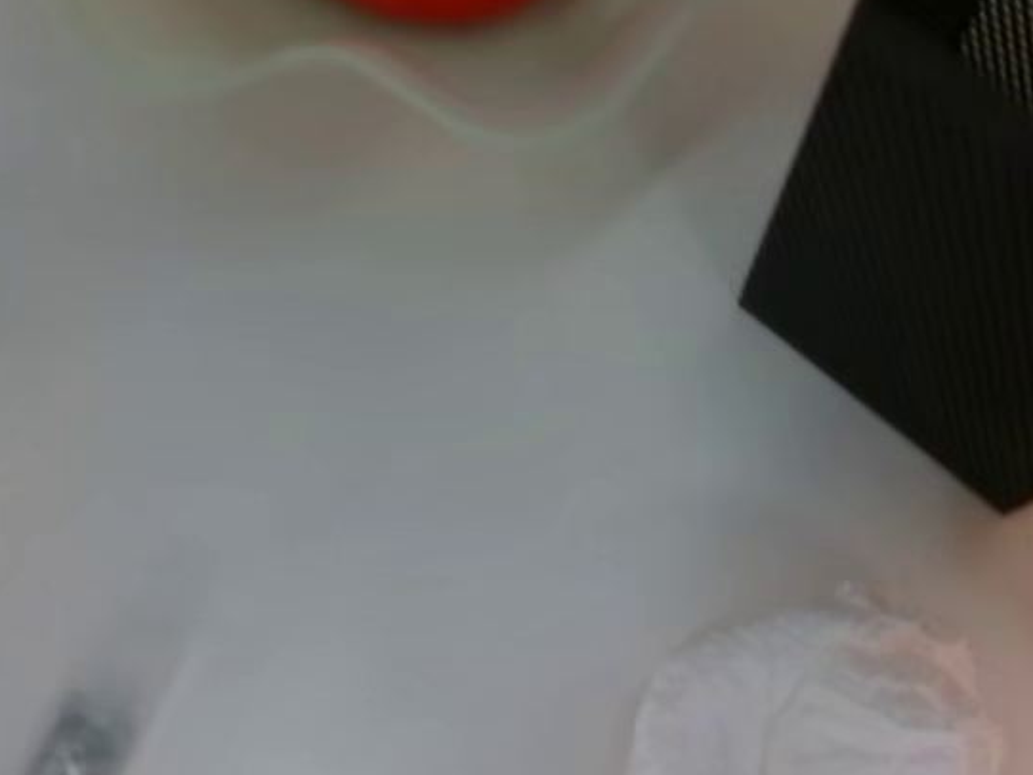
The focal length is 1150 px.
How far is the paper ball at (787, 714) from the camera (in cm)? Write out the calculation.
Actual span ≈ 6.8 cm
Edge pixels: (636, 714), (984, 714)
Span in the image = 984 - 636 = 348 px
Distance = focal length * actual span / span in the image = 1150 * 6.8 / 348 = 22.5 cm
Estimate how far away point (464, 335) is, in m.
0.255
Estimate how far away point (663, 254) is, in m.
0.259
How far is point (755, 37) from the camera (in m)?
0.274
